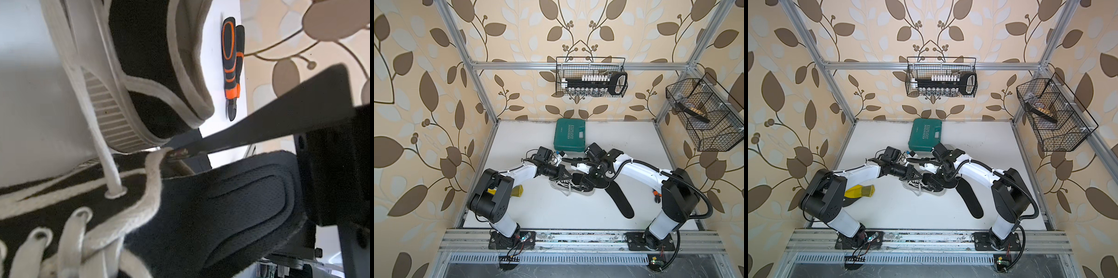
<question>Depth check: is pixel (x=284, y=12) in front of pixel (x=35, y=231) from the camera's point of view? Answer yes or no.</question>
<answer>no</answer>
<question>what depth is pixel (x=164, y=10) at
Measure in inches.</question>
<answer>5.6 in</answer>
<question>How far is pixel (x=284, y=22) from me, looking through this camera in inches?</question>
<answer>24.9 in</answer>
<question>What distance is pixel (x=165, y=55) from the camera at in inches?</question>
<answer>5.9 in</answer>
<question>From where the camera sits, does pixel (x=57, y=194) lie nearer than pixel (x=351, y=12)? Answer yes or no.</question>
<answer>yes</answer>
